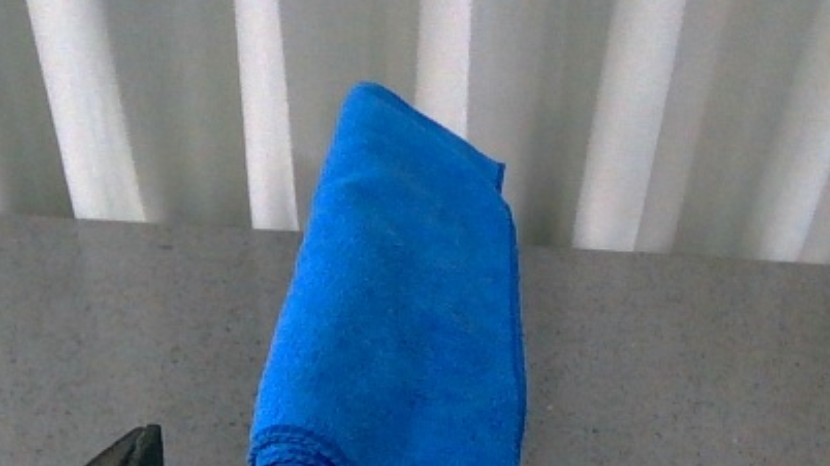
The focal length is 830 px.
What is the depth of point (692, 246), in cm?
75.2
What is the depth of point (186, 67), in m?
0.678
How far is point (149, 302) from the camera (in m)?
0.613
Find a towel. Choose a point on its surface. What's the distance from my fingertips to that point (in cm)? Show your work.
Where the fingertips would meet: pixel (490, 461), depth ≈ 10.2 cm
Towel: pixel (389, 411), depth ≈ 31.7 cm
Ahead = object depth - fingertip depth = 31.7 - 10.2 = 21.5 cm
Right of the fingertips ≈ -2.0 cm
Down from the fingertips ≈ 2.6 cm
Straight-line distance = √(ahead² + right² + down²) = √(21.5² + (-2.0)² + 2.6²) = 21.7 cm
